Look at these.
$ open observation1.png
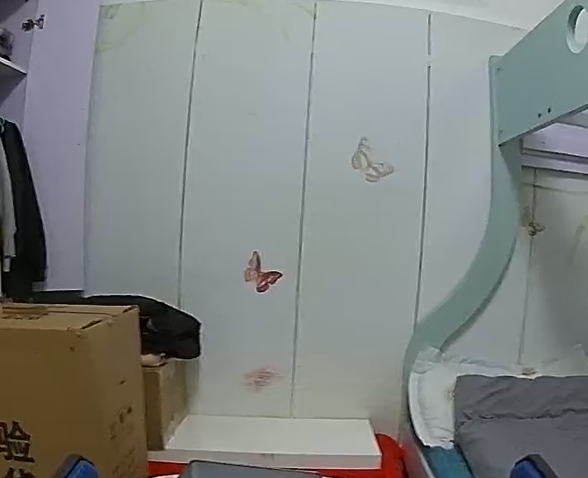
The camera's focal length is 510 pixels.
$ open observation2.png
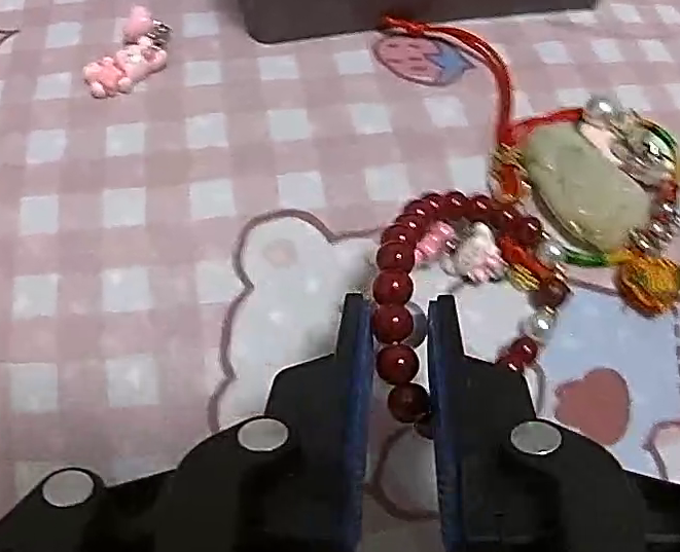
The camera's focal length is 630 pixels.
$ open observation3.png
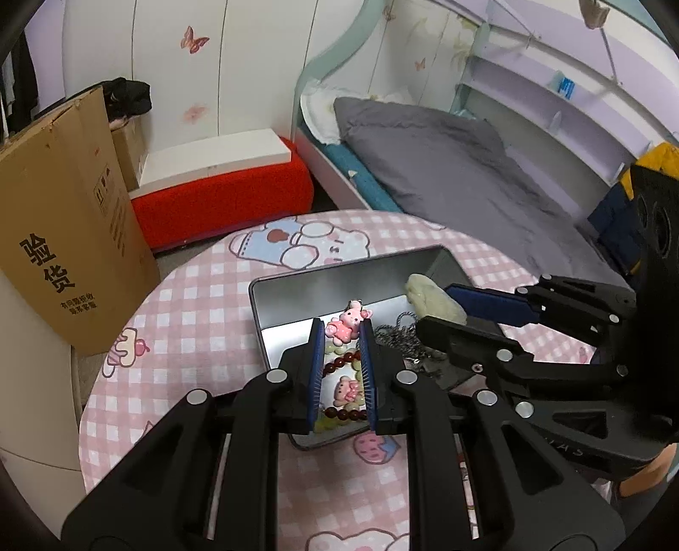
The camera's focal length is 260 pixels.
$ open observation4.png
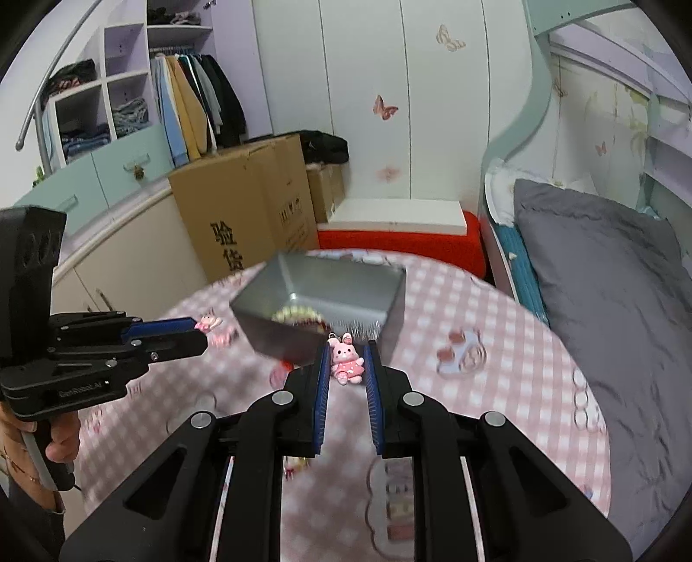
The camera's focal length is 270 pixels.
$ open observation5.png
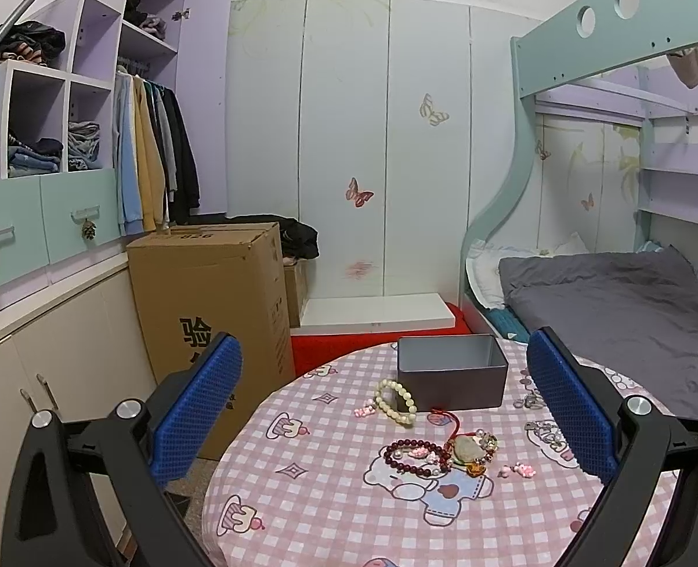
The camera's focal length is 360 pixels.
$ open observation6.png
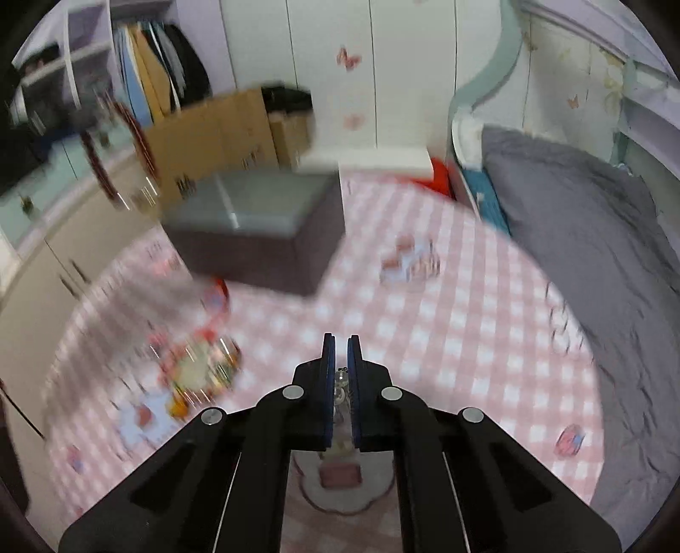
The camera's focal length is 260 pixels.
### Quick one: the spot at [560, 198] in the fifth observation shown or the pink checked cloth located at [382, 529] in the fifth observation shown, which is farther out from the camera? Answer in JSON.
{"value": "spot at [560, 198] in the fifth observation shown"}

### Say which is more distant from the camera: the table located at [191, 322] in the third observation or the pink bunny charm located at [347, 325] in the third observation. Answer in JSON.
{"value": "table"}

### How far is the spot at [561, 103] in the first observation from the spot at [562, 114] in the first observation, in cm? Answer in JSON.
{"value_cm": 3}

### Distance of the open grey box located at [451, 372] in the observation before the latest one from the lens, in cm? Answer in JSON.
{"value_cm": 42}

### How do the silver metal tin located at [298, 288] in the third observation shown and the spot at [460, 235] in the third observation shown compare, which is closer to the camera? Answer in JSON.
{"value": "silver metal tin located at [298, 288] in the third observation shown"}

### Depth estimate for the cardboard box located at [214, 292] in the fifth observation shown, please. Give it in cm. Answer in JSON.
{"value_cm": 97}

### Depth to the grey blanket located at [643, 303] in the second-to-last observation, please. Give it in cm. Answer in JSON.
{"value_cm": 104}

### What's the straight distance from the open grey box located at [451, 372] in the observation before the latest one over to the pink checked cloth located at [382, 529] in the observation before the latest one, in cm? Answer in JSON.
{"value_cm": 21}

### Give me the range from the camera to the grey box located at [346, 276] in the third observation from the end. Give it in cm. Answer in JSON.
{"value_cm": 28}

